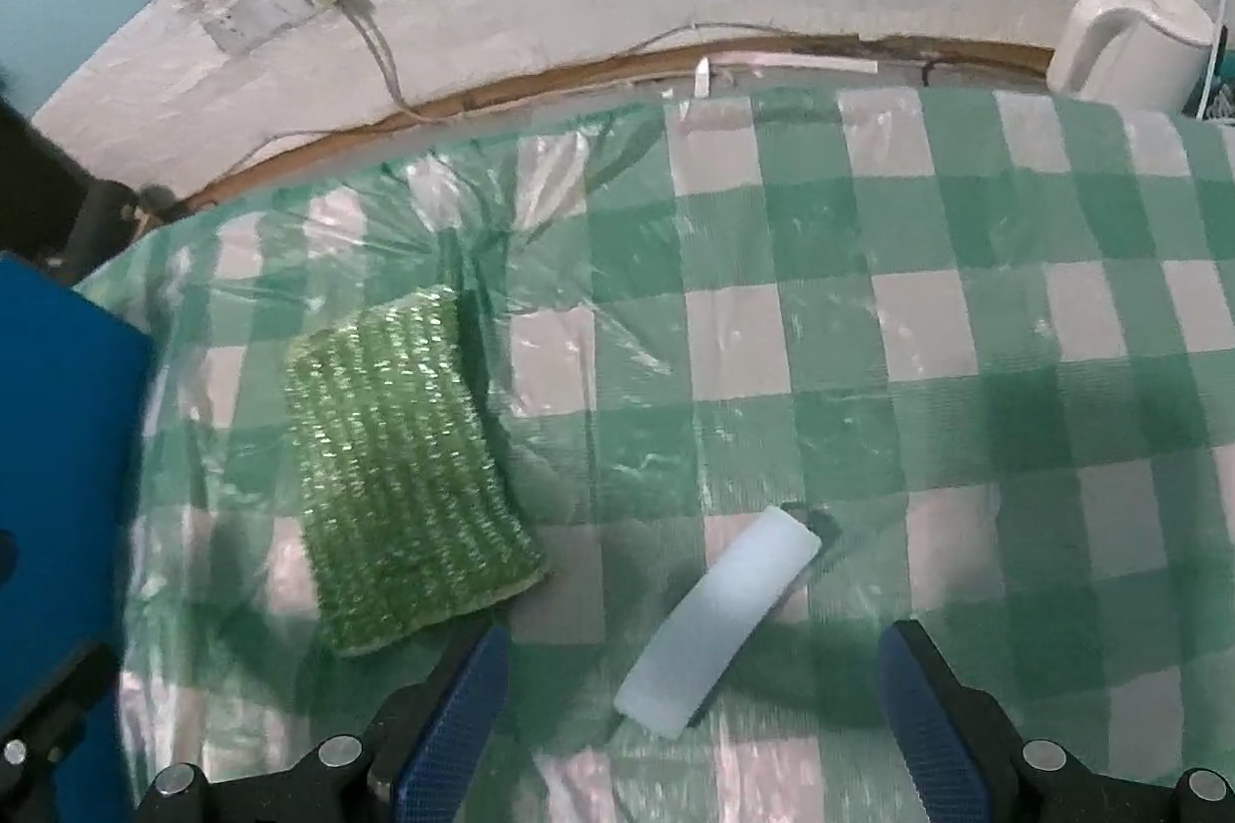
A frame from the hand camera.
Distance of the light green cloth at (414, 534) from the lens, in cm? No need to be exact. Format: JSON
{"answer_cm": 17}
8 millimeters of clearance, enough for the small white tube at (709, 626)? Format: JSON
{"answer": false}
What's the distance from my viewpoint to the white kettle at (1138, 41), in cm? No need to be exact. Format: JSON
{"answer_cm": 36}
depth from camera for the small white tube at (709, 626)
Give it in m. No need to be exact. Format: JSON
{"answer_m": 0.16}
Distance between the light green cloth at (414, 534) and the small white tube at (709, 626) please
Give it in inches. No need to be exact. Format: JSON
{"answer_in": 4}
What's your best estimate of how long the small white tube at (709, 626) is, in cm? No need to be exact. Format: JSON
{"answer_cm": 7}
